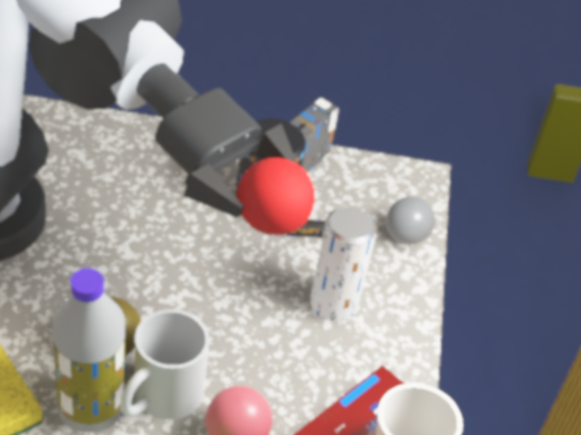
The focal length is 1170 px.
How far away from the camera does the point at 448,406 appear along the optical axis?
3.608 feet

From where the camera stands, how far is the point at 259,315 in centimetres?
128.5

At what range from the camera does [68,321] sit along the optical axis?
3.455 ft

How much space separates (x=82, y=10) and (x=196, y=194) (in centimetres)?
20.7

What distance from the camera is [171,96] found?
1.122 m

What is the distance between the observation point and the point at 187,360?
1212mm

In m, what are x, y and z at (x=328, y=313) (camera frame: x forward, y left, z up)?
(1.278, -0.040, -0.105)

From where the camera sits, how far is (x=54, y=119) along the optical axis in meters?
1.469

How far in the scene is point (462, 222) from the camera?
247.3cm

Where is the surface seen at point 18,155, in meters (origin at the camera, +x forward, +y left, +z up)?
(1.249, 0.296, 0.068)

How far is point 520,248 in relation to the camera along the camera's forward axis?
8.008ft

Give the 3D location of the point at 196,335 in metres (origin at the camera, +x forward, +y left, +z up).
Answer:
(1.172, 0.095, -0.119)

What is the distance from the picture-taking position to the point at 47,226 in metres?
1.341
